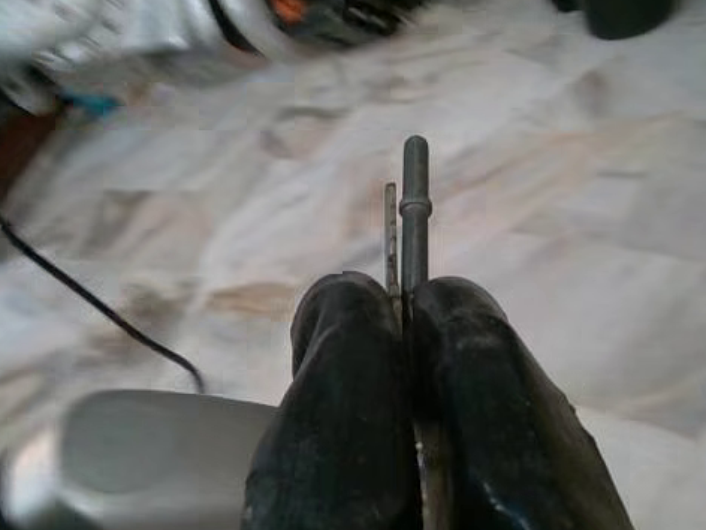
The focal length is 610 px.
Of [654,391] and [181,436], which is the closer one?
[181,436]

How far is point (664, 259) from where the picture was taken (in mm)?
886

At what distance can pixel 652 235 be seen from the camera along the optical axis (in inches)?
36.12

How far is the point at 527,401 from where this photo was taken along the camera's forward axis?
0.06 meters

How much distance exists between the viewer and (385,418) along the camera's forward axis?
0.197 ft

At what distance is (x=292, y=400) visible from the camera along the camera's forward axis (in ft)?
0.21

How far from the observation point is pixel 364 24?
0.21 m

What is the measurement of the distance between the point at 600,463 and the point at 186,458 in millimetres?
280

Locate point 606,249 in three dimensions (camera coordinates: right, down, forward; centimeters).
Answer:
(40.4, -2.5, 93.7)

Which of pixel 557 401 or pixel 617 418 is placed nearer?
pixel 557 401

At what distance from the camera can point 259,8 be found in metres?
0.21

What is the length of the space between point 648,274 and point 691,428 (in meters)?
0.23

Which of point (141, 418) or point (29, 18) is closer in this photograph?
point (29, 18)

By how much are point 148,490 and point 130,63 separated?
0.644 feet

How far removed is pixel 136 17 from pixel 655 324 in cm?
82.1

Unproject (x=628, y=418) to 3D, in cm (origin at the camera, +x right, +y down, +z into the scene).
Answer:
(38.7, 21.5, 81.0)

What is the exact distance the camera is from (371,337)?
0.07 metres

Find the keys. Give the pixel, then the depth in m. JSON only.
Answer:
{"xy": [413, 195], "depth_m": 0.111}
